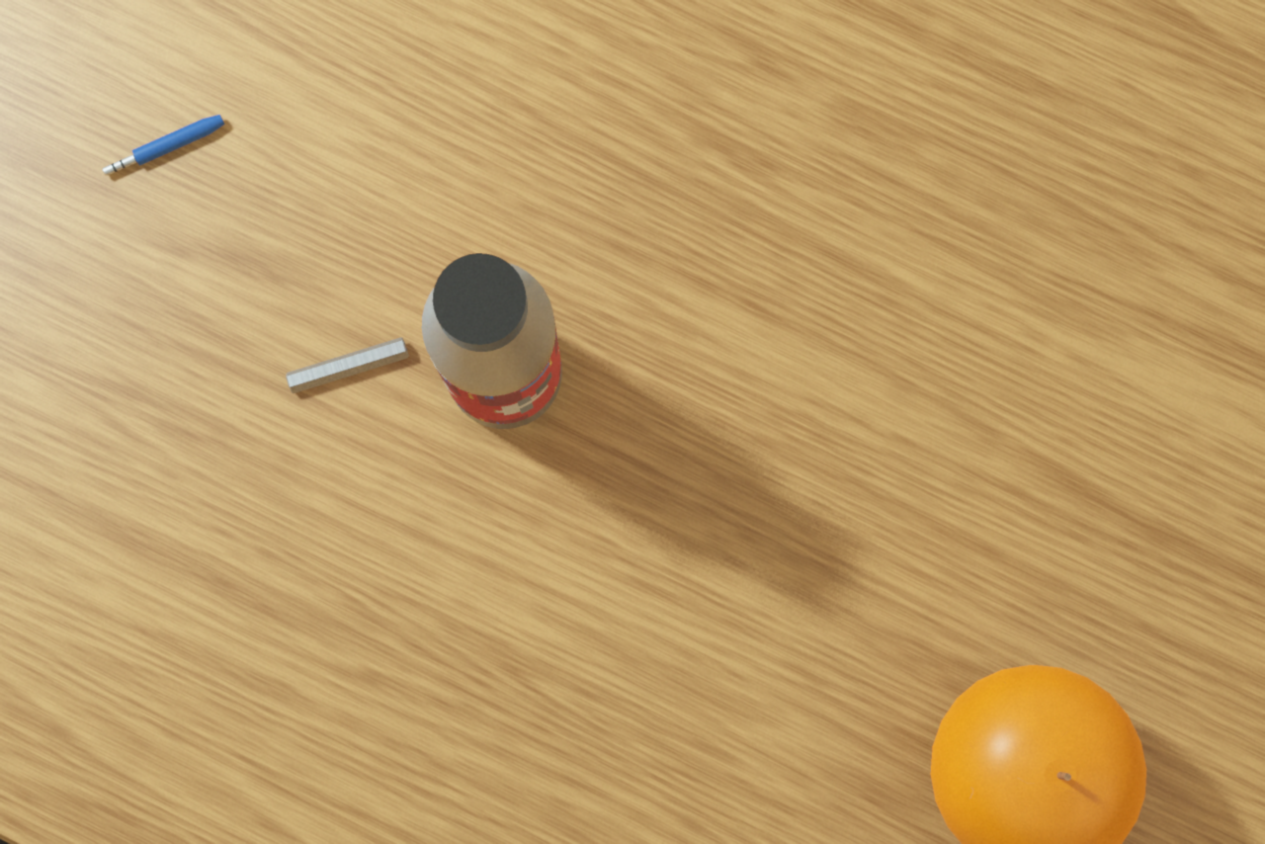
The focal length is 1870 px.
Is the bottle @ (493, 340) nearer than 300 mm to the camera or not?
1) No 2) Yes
1
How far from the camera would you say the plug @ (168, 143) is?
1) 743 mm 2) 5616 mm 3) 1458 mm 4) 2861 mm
1
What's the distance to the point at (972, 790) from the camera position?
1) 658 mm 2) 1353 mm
1
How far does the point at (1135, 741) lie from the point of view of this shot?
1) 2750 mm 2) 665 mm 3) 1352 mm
2
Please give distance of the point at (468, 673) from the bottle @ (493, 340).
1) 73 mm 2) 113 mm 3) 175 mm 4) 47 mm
3
